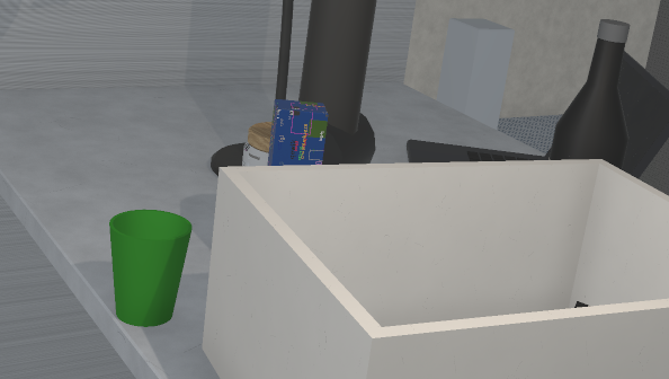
Pixel (306, 63) and the cup at (148, 264) differ in depth, and the closer of them is the cup at (148, 264).
Measured in 3D, the distance from pixel (528, 201) to the cup at (148, 264) is 14.3in.
In this image, the depth of pixel (550, 165) is roughly 39.7in.
From where the picture was taken, pixel (528, 201) is about 39.9in away.
Between pixel (259, 249) and pixel (42, 43), the one that lies farther from the camera is pixel (42, 43).
Measured in 3D, the distance from pixel (42, 43) to pixel (344, 158) is 26.6in.
In camera coordinates, pixel (51, 78) has a depth of 64.3in.
